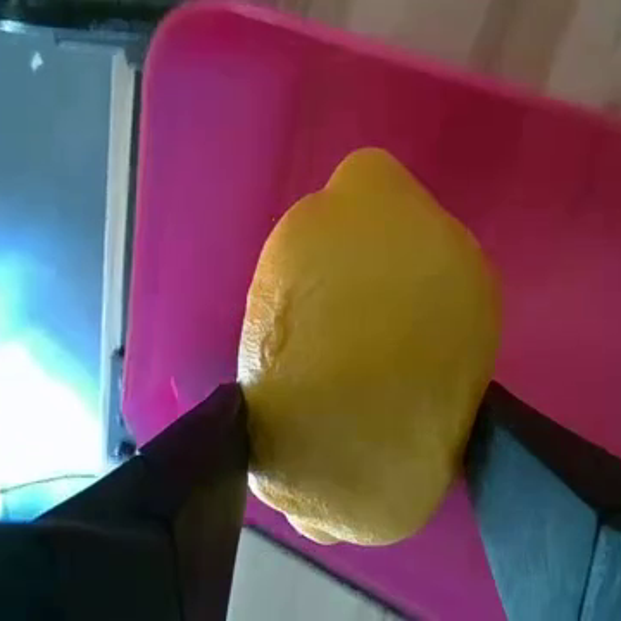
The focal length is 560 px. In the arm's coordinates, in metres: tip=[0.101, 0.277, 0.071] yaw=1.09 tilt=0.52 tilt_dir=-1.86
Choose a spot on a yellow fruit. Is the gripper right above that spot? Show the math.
Yellow fruit: pixel (368, 335)
Going straight down, the gripper lands at: (357, 412)
Error right in the picture ≈ 0.007 m
Error up in the picture ≈ 0.025 m
Picture right, in the arm's axes = (cos(yaw), sin(yaw)) = (cos(1.09), sin(1.09)) = (0.462, 0.887)
Picture up, in the arm's axes = (-sin(yaw), cos(yaw)) = (-0.887, 0.462)
Move = error right * picture right + error up * picture up = 0.007 * (0.462, 0.887) + 0.025 * (-0.887, 0.462) = (-0.019, 0.018) m
Target = tip + move = (0.101, 0.277) + (-0.019, 0.018) = (0.082, 0.295) m
Distance to move = sqrt((-0.019)^2 + 0.018^2) = 0.026 m
Lined up (within 0.02 m)? 0.026 >= 0.02, so no
